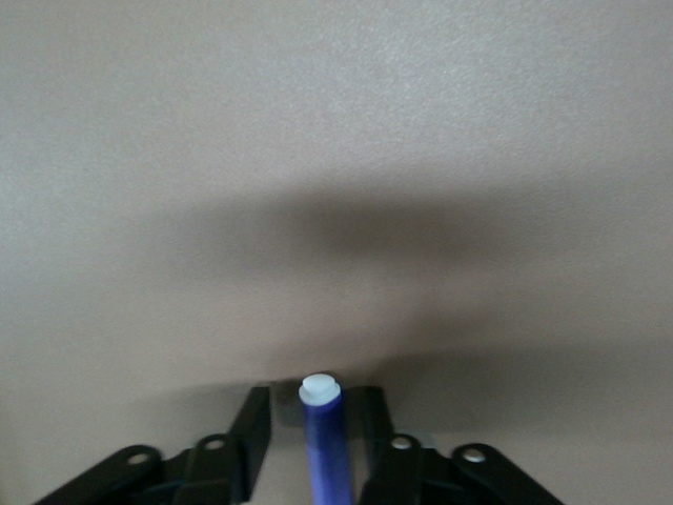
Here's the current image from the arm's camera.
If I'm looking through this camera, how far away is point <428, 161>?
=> 0.126 metres.
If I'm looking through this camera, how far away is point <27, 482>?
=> 0.182 metres.
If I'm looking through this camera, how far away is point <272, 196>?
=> 0.134 metres.
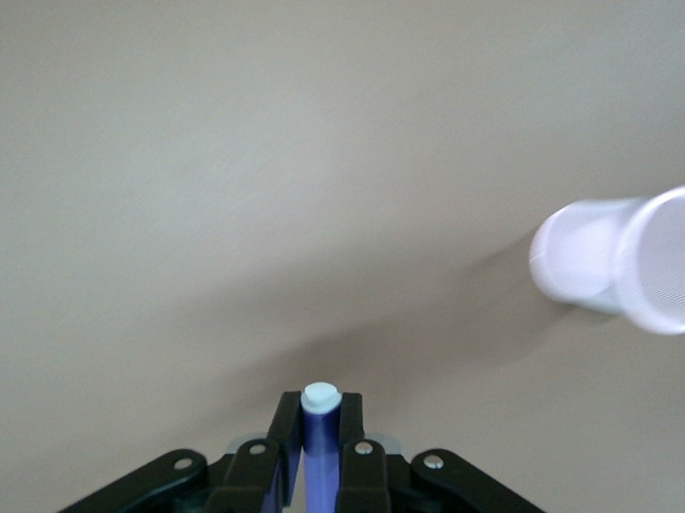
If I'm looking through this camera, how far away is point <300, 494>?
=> 0.307 metres.
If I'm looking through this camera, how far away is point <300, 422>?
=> 0.149 metres.
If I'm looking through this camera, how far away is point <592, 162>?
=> 0.326 metres.
